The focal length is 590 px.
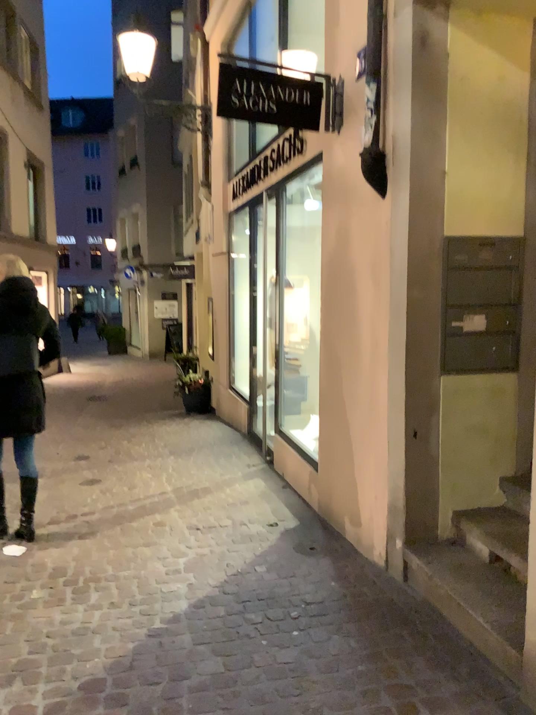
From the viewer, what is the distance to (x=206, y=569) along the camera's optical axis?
3182 mm

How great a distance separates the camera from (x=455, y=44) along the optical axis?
2.71 metres

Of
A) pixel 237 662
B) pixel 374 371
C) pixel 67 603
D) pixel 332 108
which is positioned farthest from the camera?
pixel 332 108

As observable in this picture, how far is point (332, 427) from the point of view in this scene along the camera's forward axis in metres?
3.59

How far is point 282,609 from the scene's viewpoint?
2729 millimetres

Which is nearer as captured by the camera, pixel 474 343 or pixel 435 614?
pixel 435 614

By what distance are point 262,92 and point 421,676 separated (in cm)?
295

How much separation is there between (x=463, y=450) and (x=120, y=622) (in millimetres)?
1816

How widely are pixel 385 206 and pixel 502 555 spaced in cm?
169

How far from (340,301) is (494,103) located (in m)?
1.27

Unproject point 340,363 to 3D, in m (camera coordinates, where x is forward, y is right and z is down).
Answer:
(3.49, 0.43, 0.08)

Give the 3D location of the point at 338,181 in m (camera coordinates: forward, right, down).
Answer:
(3.36, 0.40, -0.95)

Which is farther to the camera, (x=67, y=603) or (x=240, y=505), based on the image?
(x=240, y=505)

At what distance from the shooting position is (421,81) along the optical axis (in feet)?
8.81

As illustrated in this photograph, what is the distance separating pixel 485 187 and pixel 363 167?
0.59 meters

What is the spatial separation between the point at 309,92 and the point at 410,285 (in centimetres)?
141

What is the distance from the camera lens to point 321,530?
3717mm

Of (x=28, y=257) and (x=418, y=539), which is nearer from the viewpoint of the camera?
(x=418, y=539)

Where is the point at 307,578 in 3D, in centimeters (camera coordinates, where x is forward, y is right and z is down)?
(305, 21, 117)

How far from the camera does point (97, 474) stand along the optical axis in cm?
495

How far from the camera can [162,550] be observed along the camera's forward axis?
11.3 ft

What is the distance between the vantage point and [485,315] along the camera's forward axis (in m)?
2.89

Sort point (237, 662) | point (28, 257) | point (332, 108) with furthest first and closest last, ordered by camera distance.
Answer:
point (28, 257)
point (332, 108)
point (237, 662)
